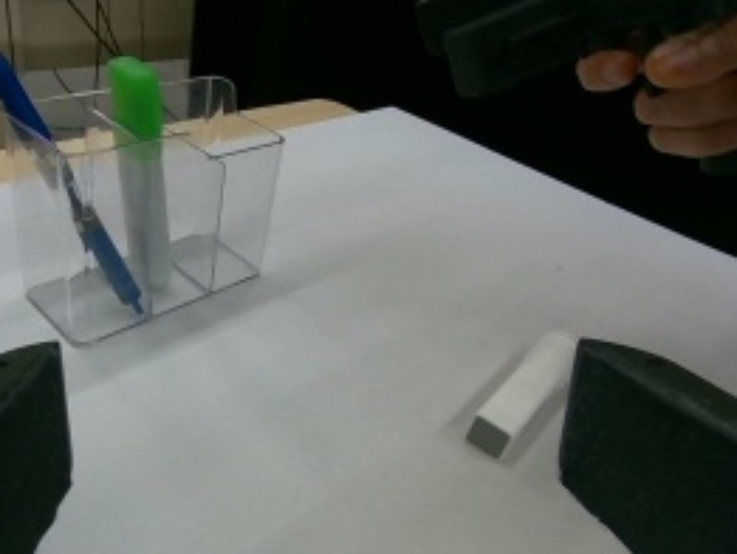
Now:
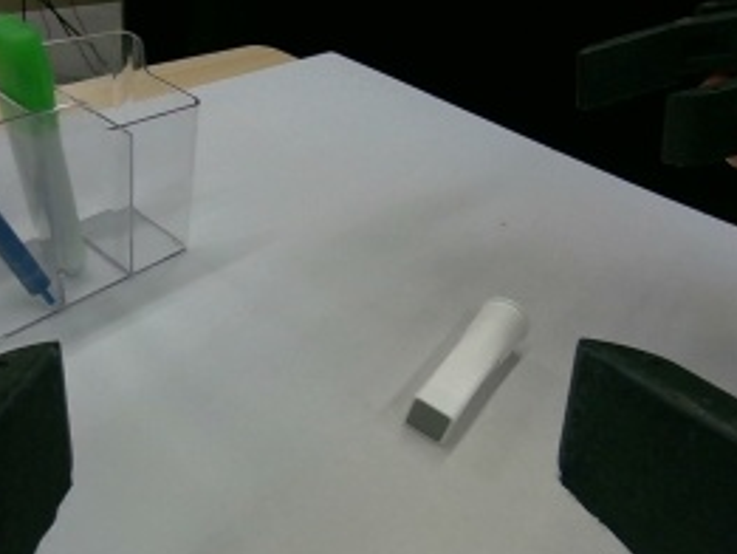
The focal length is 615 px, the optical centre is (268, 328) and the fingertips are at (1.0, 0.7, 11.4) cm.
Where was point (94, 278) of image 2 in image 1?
[177, 294]
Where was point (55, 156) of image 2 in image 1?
[157, 182]
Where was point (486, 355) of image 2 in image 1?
[545, 380]
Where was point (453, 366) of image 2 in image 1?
[513, 388]
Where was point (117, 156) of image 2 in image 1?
[209, 185]
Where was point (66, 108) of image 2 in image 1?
[169, 140]
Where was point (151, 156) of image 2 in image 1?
[238, 187]
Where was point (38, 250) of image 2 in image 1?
[132, 265]
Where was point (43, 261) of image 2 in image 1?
[137, 275]
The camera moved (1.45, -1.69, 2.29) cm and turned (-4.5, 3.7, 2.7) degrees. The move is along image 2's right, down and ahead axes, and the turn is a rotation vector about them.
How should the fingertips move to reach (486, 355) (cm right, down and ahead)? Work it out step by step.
Match in image 1: (545, 380)
Lens distortion: small
Without the rotation = (545, 380) rotated by (4.5, -3.7, -2.7) degrees = (499, 319)
Shift in y = 319 - 355 = -36 px
Pixels from centre = 319 - 328 = -9 px
Depth = (focal length × move down - pixels from centre × move ahead) / shift = (615 × (-1.69) - (-9) × 2.29) / (-36) = (-1039.35 - (-20.61)) / (-36) = -1018.74 / (-36) = 28.3 cm
Right of the camera = (x - centre x) × depth / focal length = (486 - 268) × 28.3 / 615 = 10.0 cm
Down from the camera = (y - centre y) × depth / focal length = (355 - 328) × 28.3 / 615 = 1.2 cm
From the fingertips = (right, down, depth) - fingertips = (10.0, 1.2, 28.3) - (1.0, 0.7, 11.4) = (9.0, 0.5, 16.9) cm
Between the fingers? no
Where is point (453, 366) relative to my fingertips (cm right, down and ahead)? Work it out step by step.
Match in image 1: (513, 388)
Lens distortion: small
Without the rotation = (513, 388) rotated by (4.5, -3.7, -2.7) degrees = (469, 328)
Shift in y = 328 - 366 = -38 px
Pixels from centre = 328 - 328 = 0 px
Depth = (focal length × move down - pixels from centre × move ahead) / shift = (615 × (-1.69) - 0 × 2.29) / (-38) = (-1039.35 - 0) / (-38) = -1039.35 / (-38) = 27.4 cm
Right of the camera = (x - centre x) × depth / focal length = (453 - 268) × 27.4 / 615 = 8.2 cm
Down from the camera = (y - centre y) × depth / focal length = (366 - 328) × 27.4 / 615 = 1.7 cm
From the fingertips = (right, down, depth) - fingertips = (8.2, 1.7, 27.4) - (1.0, 0.7, 11.4) = (7.2, 1.0, 16.0) cm
Between the fingers? no
